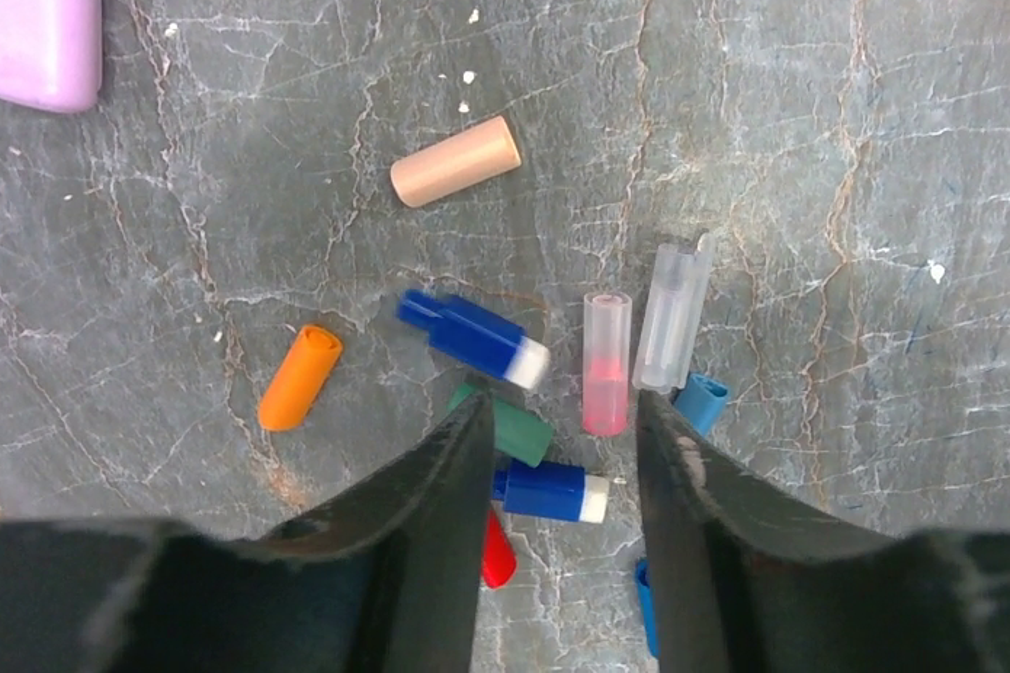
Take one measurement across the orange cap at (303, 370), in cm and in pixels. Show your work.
Real size ~ 3.2 cm
Opposite edges: (270, 430), (326, 331)
Size in pixels = sqrt((326 - 270)**2 + (430 - 331)**2) = 114 px
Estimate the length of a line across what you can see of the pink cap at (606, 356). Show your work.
Real size ~ 4.1 cm
Opposite edges: (605, 435), (608, 293)
Size in pixels = sqrt((608 - 605)**2 + (435 - 293)**2) = 142 px
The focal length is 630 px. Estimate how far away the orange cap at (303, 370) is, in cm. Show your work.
Distance from the camera = focal length * real size / size in pixels = 630 * 3.2 / 114 = 17.7 cm
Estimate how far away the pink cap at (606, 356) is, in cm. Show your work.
Distance from the camera = focal length * real size / size in pixels = 630 * 4.1 / 142 = 18.2 cm
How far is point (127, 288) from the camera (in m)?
0.17
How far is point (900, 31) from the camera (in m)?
0.15
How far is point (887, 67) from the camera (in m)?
0.15
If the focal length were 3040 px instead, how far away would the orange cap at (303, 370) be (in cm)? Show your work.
Distance from the camera = focal length * real size / size in pixels = 3040 * 3.2 / 114 = 85.3 cm
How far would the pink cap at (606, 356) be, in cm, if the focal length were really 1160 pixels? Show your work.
Distance from the camera = focal length * real size / size in pixels = 1160 * 4.1 / 142 = 33.5 cm
